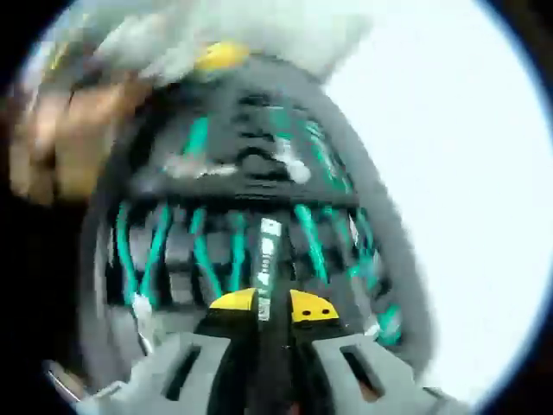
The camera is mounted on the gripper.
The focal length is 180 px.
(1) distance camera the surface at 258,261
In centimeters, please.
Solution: Somewhere near 17.9 centimeters.
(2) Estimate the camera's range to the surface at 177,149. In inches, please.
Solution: The surface at 177,149 sits about 8.4 inches away.
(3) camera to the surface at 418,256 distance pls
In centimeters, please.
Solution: That's 32.9 centimeters.
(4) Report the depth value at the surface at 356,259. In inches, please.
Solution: It's about 8.9 inches away.
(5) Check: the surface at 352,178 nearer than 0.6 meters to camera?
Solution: Yep
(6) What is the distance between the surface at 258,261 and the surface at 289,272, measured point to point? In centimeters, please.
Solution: 3.5 centimeters or so.
